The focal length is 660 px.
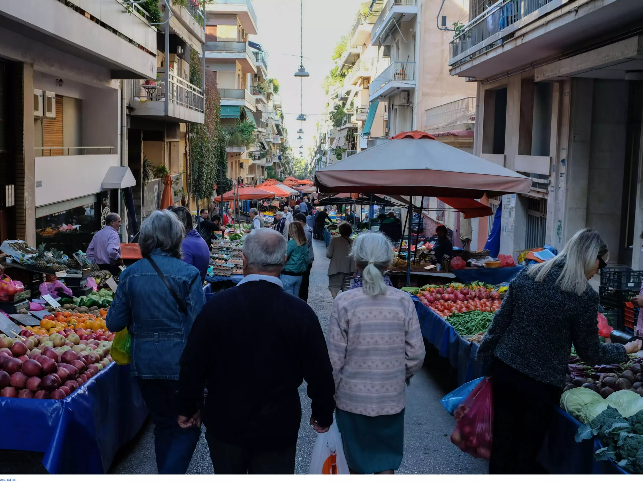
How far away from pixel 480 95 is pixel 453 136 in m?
3.27

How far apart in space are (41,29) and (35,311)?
5175 millimetres

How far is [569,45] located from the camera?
523 inches

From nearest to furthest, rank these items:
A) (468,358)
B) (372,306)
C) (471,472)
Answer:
(372,306), (471,472), (468,358)

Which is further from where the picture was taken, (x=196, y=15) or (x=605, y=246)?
(x=196, y=15)

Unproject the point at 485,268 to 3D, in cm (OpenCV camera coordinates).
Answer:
(260, 44, 1053)

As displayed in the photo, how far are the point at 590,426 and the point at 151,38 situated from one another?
15.4 metres

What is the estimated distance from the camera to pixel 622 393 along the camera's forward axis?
14.3ft

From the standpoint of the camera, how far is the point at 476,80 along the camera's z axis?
2032 cm

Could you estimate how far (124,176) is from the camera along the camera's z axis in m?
17.2

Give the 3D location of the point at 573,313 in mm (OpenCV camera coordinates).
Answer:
(1439, 414, 3808)

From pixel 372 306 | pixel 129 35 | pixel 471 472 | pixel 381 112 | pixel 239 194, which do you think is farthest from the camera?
pixel 381 112

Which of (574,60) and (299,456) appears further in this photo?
(574,60)

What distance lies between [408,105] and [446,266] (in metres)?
22.5

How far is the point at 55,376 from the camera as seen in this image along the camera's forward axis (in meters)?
4.37

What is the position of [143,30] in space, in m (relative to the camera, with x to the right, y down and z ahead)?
(-4.30, -5.09, 15.93)

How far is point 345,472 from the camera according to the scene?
372 centimetres

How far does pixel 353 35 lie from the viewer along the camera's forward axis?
5245cm

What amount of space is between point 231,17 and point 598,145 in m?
33.5

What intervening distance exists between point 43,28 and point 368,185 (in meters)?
5.67

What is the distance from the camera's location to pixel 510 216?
1739 centimetres

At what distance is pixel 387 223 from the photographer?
21.1m

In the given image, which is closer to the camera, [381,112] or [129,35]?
[129,35]
